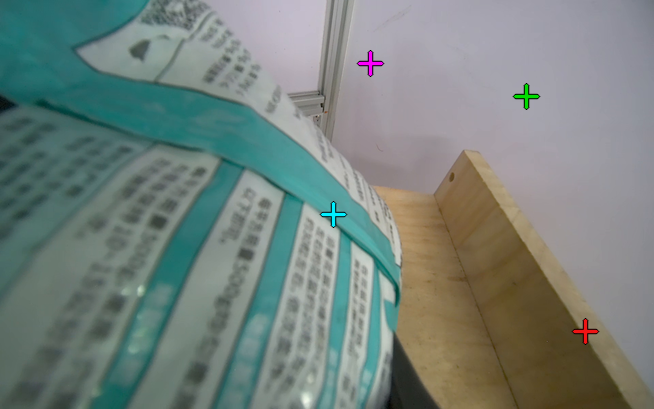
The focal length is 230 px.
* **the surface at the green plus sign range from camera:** 19 cm
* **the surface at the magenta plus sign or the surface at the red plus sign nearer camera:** The surface at the red plus sign
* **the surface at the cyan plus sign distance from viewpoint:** 7 cm
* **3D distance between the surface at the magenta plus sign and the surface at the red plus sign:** 35 cm
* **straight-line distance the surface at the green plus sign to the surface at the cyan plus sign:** 23 cm
